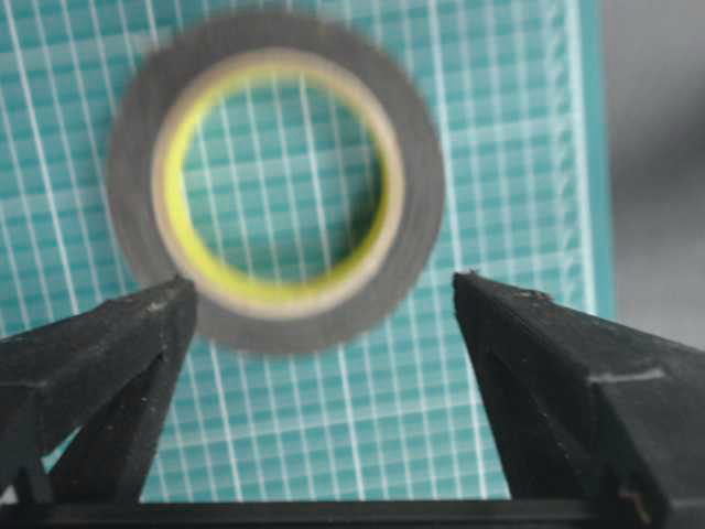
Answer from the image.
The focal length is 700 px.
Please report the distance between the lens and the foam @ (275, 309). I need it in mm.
roughly 250 millimeters

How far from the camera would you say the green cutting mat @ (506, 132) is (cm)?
roughly 26.2 centimeters

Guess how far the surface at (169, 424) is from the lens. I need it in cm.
roughly 28.4 centimeters

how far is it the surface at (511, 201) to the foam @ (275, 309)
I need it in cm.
roughly 9.8 centimeters

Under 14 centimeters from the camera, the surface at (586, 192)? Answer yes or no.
no

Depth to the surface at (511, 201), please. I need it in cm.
roughly 26.7 centimeters

